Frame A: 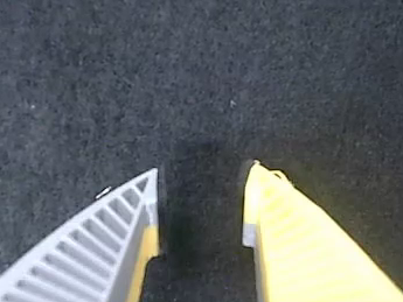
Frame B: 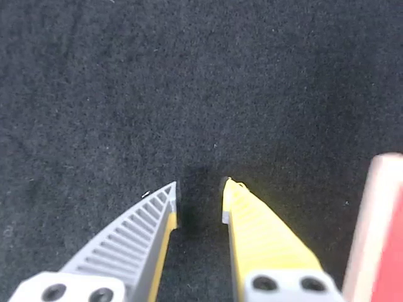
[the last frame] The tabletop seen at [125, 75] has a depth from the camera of 13.7 cm.
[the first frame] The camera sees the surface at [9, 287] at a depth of 8.9 cm.
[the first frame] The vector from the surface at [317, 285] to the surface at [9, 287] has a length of 5.2 cm.
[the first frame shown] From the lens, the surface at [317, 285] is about 9.5 cm away.
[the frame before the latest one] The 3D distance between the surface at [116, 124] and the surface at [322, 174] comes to 5.8 cm.
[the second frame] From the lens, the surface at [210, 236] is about 14.3 cm away.
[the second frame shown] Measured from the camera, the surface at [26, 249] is 13.3 cm away.
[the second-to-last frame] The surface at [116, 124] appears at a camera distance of 13.9 cm.
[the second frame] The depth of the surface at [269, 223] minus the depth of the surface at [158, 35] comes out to -3.5 cm.
